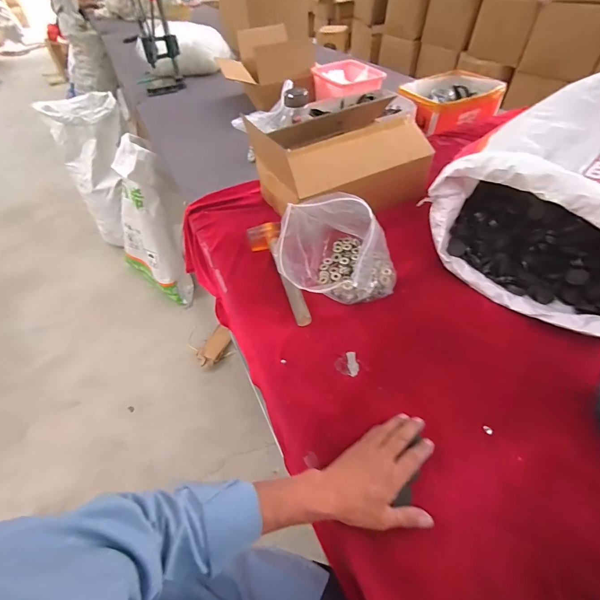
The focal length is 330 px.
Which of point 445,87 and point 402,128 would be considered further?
point 445,87

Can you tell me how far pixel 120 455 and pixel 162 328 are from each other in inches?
22.63

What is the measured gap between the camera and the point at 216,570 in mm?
365

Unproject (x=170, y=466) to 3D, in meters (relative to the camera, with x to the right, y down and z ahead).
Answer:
(-0.473, 0.608, 1.150)

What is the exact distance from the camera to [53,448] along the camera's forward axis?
1.159 m

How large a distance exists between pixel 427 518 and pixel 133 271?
1.798 metres

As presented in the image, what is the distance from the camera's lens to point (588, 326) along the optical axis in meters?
0.576

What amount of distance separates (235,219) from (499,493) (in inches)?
30.32

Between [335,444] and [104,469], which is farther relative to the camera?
[104,469]

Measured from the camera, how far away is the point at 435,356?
0.548m

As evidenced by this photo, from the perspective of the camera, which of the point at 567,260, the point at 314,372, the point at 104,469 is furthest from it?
the point at 104,469

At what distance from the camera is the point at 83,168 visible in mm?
1642

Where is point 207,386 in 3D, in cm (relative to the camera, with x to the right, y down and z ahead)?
(-39.0, 36.5, 133.5)

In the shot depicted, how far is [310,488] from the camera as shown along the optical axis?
392mm

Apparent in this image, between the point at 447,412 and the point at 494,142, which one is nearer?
the point at 447,412

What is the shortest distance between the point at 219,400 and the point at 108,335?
620 mm

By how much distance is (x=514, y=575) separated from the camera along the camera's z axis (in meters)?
0.384

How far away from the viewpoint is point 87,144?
1.573 metres

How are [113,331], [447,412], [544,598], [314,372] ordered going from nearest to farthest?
[544,598], [447,412], [314,372], [113,331]

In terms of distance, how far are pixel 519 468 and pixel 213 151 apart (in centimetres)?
116.5

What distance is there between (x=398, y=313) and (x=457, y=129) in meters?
0.916

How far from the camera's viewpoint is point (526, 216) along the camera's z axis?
682 millimetres

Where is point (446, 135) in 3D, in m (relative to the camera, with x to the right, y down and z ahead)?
(0.486, -0.548, 1.169)
